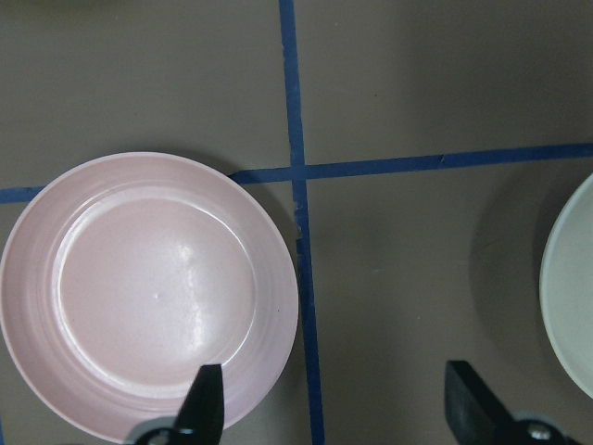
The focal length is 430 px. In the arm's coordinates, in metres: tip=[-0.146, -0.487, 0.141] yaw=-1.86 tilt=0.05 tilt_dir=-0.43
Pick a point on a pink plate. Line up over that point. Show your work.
Pink plate: pixel (146, 271)
Going straight down, the gripper lands at: (316, 289)
Gap right in the picture ≈ -0.122 m
Gap up in the picture ≈ 0.016 m
Picture right, in the arm's axes = (cos(yaw), sin(yaw)) = (cos(-1.86), sin(-1.86)) = (-0.285, -0.958)
Picture up, in the arm's axes = (-sin(yaw), cos(yaw)) = (0.958, -0.285)
Move = gap right × picture right + gap up × picture up = -0.122 × (-0.285, -0.958) + 0.016 × (0.958, -0.285) = (0.050, 0.112) m
Goal = tip + move = (-0.146, -0.487) + (0.050, 0.112) = (-0.096, -0.375) m
Distance to move = √(0.050² + 0.112²) = 0.123 m
Lined up to begin with (within 0.02 m)? 0.123 ≥ 0.02, so no
